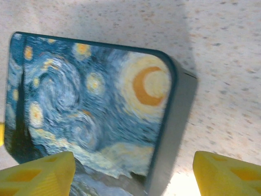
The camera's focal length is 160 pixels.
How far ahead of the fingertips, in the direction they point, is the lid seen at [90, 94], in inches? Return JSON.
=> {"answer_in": 1.0}
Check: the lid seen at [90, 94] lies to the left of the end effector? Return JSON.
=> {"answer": true}
